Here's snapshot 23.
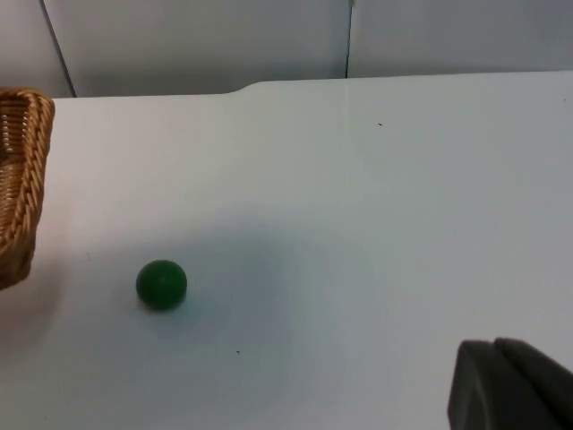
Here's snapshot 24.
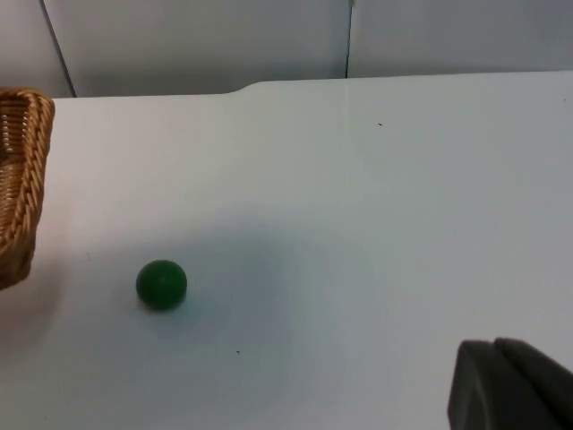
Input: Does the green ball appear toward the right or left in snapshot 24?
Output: left
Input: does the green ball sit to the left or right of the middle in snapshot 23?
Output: left
